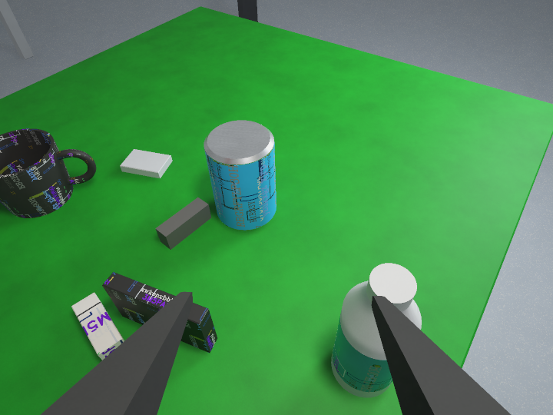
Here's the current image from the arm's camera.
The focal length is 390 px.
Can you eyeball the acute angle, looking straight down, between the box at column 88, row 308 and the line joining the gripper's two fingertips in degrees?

48

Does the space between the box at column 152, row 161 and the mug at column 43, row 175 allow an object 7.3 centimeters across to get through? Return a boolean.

False

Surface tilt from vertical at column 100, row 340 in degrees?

90

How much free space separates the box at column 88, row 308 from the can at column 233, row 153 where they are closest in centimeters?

15.5

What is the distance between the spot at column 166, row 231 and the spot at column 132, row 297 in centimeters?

10.8

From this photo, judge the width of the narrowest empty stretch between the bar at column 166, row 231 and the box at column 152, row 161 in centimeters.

8.7

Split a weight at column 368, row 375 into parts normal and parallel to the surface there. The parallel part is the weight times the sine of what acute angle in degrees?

90

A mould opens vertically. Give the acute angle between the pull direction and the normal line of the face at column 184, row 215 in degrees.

1

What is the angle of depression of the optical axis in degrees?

47

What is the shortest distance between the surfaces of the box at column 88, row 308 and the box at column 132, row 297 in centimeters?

1.0

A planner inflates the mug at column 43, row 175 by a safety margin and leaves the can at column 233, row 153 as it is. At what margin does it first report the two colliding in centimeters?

15.9

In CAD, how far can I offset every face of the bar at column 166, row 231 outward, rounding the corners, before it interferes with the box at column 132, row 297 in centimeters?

7.3

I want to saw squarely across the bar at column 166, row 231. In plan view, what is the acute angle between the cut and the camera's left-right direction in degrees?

42

